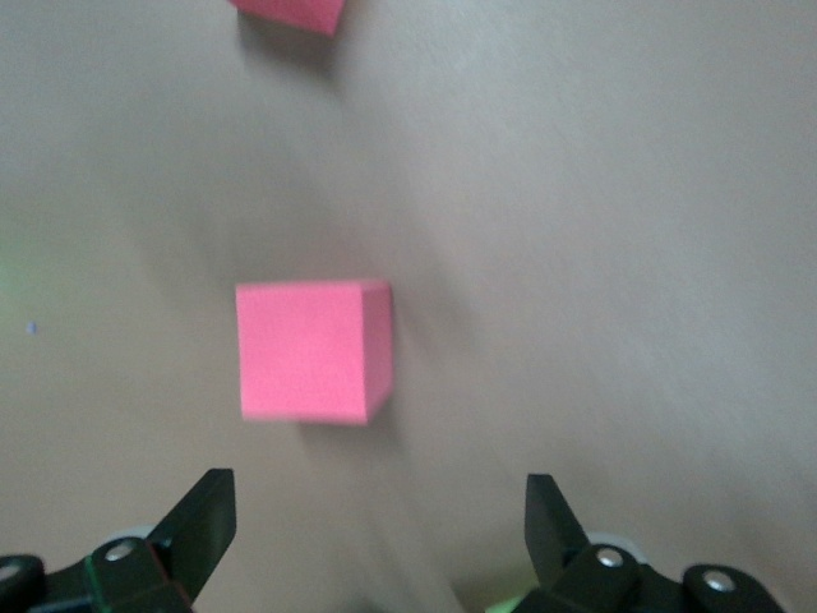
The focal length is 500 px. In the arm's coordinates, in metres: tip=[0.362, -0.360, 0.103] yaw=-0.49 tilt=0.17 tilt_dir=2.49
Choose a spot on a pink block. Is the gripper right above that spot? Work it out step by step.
Pink block: at (313, 339)
Spot straight below the gripper: (428, 413)
Gap right in the image ≈ -0.041 m
Gap up in the image ≈ 0.047 m
Image right, in the arm's axes = (cos(yaw), sin(yaw)) = (cos(-0.49), sin(-0.49)) = (0.882, -0.471)
Image up, in the arm's axes = (-sin(yaw), cos(yaw)) = (0.471, 0.882)
Move = gap right × image right + gap up × image up = -0.041 × (0.882, -0.471) + 0.047 × (0.471, 0.882) = (-0.014, 0.061) m
New position = tip + move = (0.362, -0.360) + (-0.014, 0.061) = (0.348, -0.299) m
Distance to move = √((-0.014)² + 0.061²) = 0.063 m
Lined up (within 0.02 m)? 0.063 ≥ 0.02, so no
